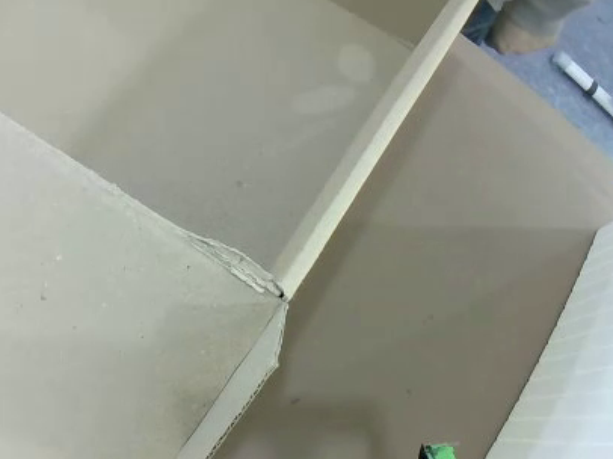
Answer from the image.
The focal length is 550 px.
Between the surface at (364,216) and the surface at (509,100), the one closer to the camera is the surface at (364,216).
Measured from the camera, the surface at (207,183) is 279 mm away.
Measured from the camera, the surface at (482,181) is 313 mm away.
